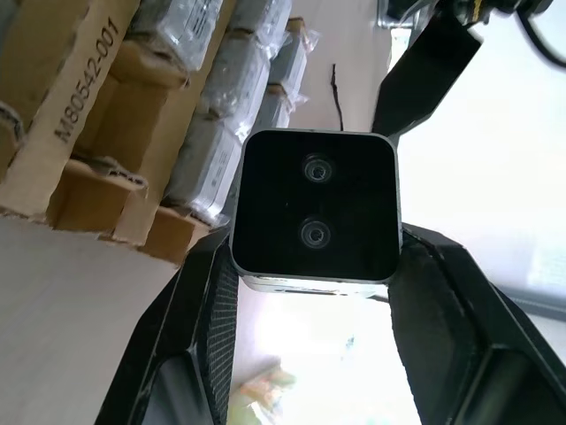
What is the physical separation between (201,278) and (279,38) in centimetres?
17.8

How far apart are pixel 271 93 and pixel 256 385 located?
9.64 inches

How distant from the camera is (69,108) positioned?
10.7 centimetres

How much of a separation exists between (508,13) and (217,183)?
0.148 m

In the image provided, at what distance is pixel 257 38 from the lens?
185mm

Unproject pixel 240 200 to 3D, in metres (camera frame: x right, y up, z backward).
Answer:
(-0.010, 0.003, -0.093)

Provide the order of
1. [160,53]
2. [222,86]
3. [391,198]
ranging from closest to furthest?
[391,198], [160,53], [222,86]

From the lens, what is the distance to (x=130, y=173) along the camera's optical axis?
0.437 ft

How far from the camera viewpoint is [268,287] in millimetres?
100

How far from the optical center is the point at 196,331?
0.060 m

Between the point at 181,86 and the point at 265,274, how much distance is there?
0.339 feet

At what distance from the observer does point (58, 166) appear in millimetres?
105

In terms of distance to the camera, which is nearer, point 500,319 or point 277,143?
point 500,319

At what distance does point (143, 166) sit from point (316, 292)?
90mm

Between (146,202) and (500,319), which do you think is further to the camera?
(146,202)

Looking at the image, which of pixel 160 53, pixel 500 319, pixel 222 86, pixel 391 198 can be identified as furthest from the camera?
pixel 222 86

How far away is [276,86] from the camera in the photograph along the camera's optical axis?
21.9 centimetres

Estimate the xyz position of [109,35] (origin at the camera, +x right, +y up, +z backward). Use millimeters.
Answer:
(-57, 60, -117)

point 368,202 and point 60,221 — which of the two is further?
point 60,221

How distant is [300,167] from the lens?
0.095 m

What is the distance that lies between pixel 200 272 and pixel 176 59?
0.099m

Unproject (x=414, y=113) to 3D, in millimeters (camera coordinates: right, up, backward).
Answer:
(61, 44, -156)

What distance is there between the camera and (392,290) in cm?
9.0
